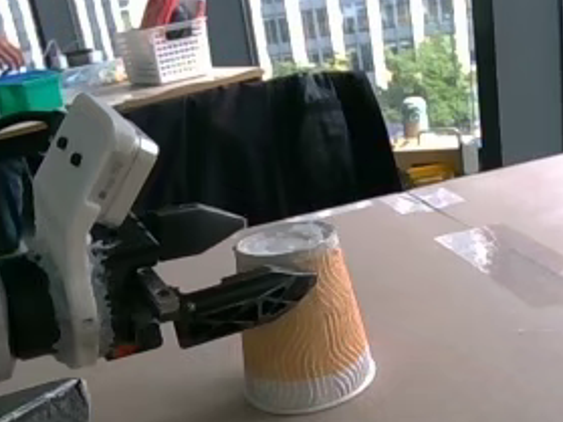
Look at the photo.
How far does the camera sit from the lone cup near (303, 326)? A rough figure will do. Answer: 402 mm
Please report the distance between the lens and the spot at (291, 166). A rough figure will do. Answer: 1152 mm
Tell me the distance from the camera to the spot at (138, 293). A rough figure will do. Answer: 368 mm
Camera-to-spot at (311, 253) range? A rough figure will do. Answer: 404 mm
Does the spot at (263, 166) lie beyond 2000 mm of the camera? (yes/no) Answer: No
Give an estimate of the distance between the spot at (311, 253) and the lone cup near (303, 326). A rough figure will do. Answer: 37 mm
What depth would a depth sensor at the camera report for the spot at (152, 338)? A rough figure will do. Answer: 376 mm
